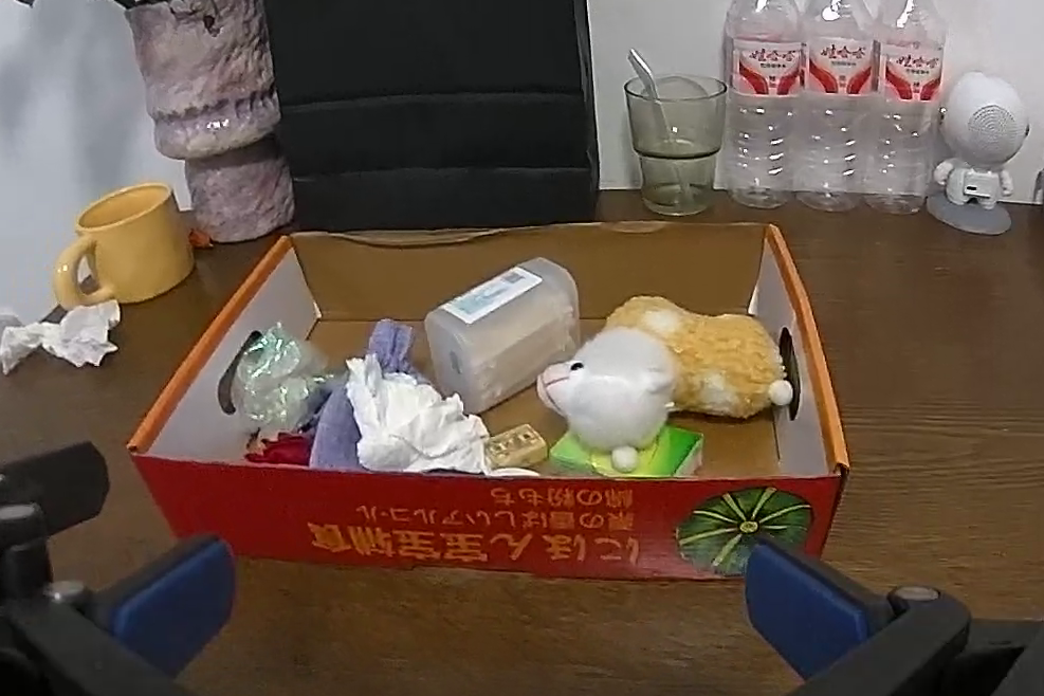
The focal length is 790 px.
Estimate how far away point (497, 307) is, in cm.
43.4
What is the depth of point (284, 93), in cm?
60.7
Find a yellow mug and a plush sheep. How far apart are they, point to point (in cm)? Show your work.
Yellow mug: at (127, 245), depth ≈ 60.6 cm
Plush sheep: at (651, 383), depth ≈ 36.2 cm
Gap in the image plane ≈ 39.6 cm
Depth gap = 60.6 − 36.2 = 24.4 cm
Total distance = √(gap in the image plane² + depth gap²) = √(39.6² + 24.4²) = 46.5 cm
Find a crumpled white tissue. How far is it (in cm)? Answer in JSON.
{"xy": [413, 425], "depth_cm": 38.5}
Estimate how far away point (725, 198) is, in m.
0.674
